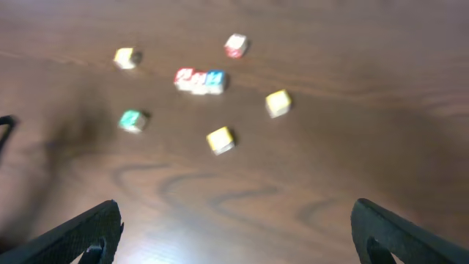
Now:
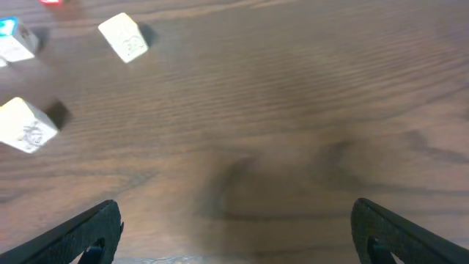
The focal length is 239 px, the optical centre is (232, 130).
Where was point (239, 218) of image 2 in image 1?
[314, 229]
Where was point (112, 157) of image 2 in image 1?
[258, 173]
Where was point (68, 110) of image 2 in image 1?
[240, 137]
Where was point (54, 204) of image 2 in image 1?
[227, 186]
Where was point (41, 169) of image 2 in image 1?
[222, 165]
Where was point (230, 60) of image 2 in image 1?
[335, 138]
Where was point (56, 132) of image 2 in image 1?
[232, 147]
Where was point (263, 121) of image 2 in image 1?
[342, 184]
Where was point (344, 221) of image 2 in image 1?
hidden
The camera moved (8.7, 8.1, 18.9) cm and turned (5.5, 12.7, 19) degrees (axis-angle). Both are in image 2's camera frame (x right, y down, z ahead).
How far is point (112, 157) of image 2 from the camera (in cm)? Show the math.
In image 1: (258, 173)
Lens distortion: small
Without the rotation = (258, 173) rotated by (-5.5, -12.7, -19) degrees = (222, 194)
Shift in x = 222 - 112 = 110 px
Pixels from centre = 222 - 232 = -10 px
Depth = (focal length * move right - pixels from centre * move ahead) / shift = (239 * 8.7 - (-10) * 18.9) / 110 = (2079.3 - (-189)) / 110 = 2268.3 / 110 = 20.6 cm
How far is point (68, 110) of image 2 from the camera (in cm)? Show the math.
In image 1: (240, 137)
Lens distortion: small
Without the rotation = (240, 137) rotated by (-5.5, -12.7, -19) degrees = (193, 166)
Shift in x = 193 - 68 = 125 px
Pixels from centre = 193 - 232 = -39 px
Depth = (focal length * move right - pixels from centre * move ahead) / shift = (239 * 8.7 - (-39) * 18.9) / 125 = (2079.3 - (-737.1)) / 125 = 2816.4 / 125 = 22.5 cm
